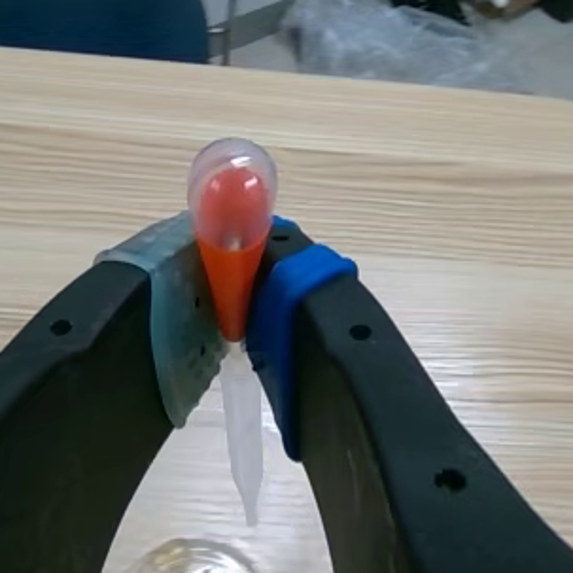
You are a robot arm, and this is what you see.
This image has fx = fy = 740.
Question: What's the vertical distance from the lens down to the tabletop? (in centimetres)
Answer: 30.4 centimetres

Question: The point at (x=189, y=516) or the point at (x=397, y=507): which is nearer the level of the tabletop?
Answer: the point at (x=189, y=516)

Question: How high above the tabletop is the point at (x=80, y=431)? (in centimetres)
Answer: 22.2 centimetres

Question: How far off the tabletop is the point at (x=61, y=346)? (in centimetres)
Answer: 22.9 centimetres

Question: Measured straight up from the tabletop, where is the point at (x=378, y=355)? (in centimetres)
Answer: 23.3 centimetres

